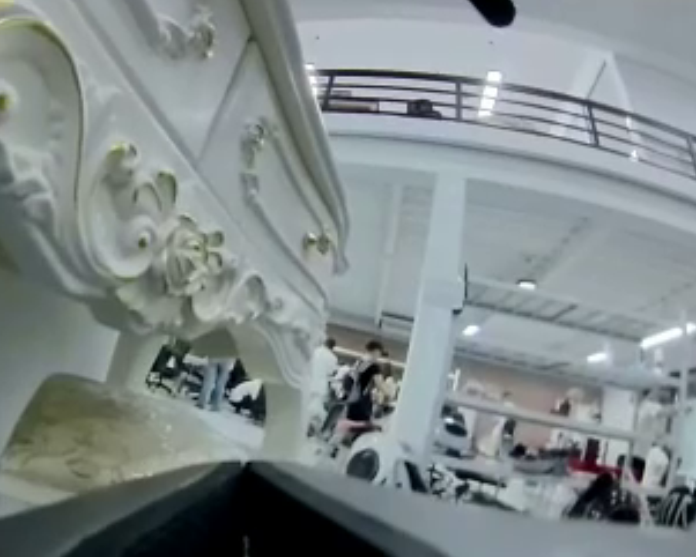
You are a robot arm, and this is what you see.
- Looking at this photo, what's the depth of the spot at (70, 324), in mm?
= 459
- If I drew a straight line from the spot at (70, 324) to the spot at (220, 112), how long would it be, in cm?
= 51.0
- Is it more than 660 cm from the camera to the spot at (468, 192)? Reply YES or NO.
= NO.
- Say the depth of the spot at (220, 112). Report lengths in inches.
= 7.2
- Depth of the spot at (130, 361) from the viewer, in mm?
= 565
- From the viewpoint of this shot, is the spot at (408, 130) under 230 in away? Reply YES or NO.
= YES.
